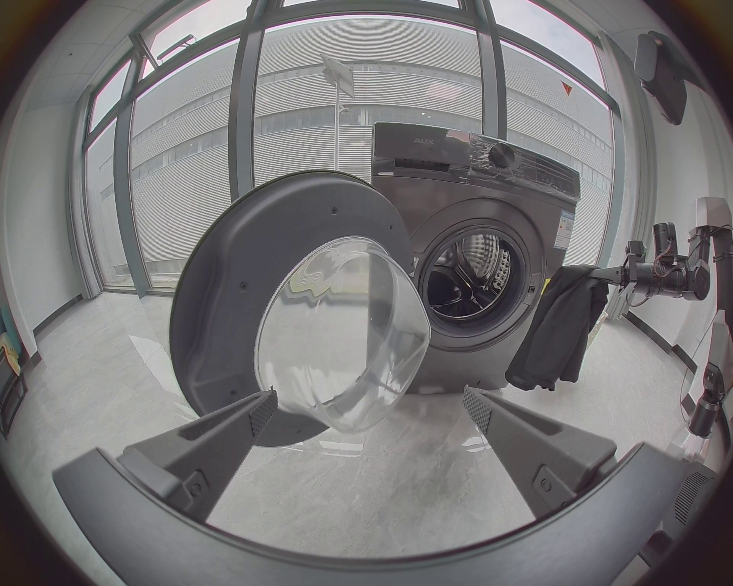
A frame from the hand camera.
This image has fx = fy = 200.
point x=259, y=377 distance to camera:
201 millimeters
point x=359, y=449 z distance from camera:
509 millimeters
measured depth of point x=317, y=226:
208 millimeters
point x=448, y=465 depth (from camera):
446 millimeters
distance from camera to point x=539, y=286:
472 millimeters
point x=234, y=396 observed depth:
179 millimeters
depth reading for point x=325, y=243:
224 millimeters
